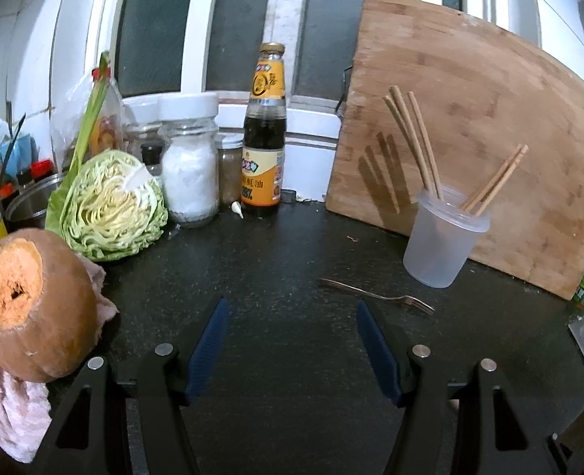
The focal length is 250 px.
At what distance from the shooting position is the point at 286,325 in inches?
8.31

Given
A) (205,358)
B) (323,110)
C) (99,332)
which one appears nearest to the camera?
(205,358)

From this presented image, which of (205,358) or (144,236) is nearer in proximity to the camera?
(205,358)

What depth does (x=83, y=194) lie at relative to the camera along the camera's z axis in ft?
0.671

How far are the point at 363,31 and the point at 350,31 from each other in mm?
87

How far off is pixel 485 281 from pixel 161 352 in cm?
39.2

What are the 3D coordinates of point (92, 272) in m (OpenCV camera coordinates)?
(-0.203, 0.036, 0.193)

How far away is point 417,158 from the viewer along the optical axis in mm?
239

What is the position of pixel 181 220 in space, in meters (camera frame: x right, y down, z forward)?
(-0.145, -0.022, 0.307)

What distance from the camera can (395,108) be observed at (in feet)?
0.759

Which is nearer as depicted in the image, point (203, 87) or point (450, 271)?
point (450, 271)

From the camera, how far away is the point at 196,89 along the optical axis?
341 mm

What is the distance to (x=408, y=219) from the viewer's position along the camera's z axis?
35.0cm

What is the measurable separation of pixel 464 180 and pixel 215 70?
1.421ft

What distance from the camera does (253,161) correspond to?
12.69 inches

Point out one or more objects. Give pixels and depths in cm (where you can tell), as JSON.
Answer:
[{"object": "cabbage", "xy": [108, 204], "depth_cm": 23.1}, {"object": "sauce bottle", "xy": [263, 134], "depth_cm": 30.4}, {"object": "wooden cutting board", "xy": [495, 134]}, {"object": "clear plastic cup", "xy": [444, 240]}, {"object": "cut squash", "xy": [31, 301]}, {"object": "metal fork", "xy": [377, 296]}]

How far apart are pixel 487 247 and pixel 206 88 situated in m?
0.533

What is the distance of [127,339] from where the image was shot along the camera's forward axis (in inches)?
6.57
